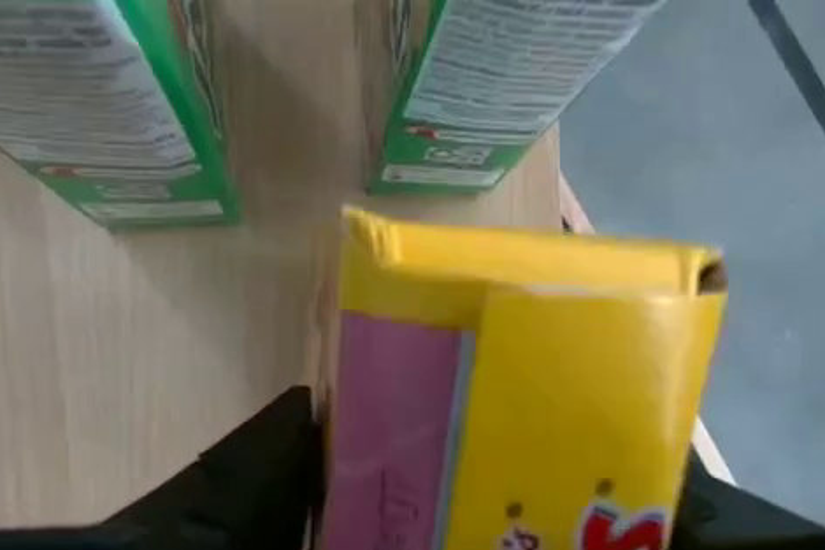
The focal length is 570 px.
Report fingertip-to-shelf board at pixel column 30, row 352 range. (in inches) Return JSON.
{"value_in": 4.9}

